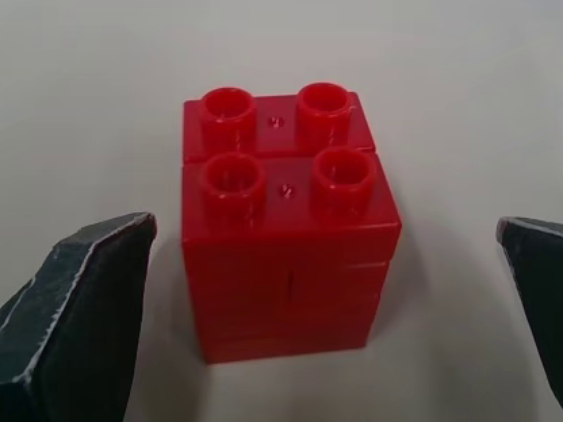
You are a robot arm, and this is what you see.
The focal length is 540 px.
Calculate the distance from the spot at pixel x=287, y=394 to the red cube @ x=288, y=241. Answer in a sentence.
The vector from the spot at pixel x=287, y=394 to the red cube @ x=288, y=241 has a length of 3.4 cm.
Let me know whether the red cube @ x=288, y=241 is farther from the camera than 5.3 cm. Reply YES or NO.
YES
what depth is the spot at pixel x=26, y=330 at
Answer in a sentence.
As far as I can tell, the spot at pixel x=26, y=330 is 6.2 cm from the camera.
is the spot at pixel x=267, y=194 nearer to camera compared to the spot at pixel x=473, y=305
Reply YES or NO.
YES
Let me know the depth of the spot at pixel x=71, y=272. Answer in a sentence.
The range from the camera to the spot at pixel x=71, y=272 is 7.0 cm.
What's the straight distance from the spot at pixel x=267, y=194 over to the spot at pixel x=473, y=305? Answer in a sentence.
The distance from the spot at pixel x=267, y=194 to the spot at pixel x=473, y=305 is 5.2 cm.
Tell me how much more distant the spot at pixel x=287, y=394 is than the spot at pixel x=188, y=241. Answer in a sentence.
The depth gap between the spot at pixel x=188, y=241 and the farther spot at pixel x=287, y=394 is 2.3 cm.
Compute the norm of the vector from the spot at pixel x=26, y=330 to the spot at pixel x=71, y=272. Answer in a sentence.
The vector from the spot at pixel x=26, y=330 to the spot at pixel x=71, y=272 has a length of 1.0 cm.
